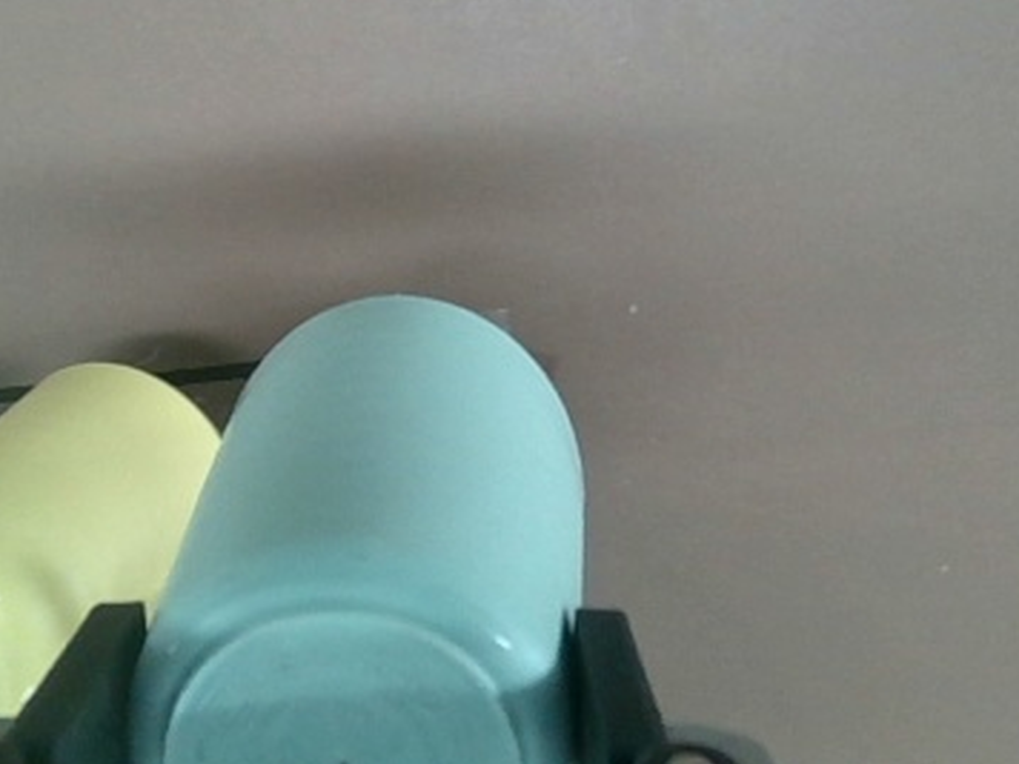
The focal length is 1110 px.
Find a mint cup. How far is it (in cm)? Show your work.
Location: (376, 630)
Edges: (157, 604), (563, 633)
Span in pixels = sqrt((563 - 157)^2 + (633 - 604)^2) = 407 px
True span ≈ 5.2 cm
Distance from the camera = focal length * true span / span in pixels = 1110 * 5.2 / 407 = 14.2 cm
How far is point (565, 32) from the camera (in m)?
0.361
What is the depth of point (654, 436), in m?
0.390
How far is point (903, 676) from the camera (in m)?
0.408
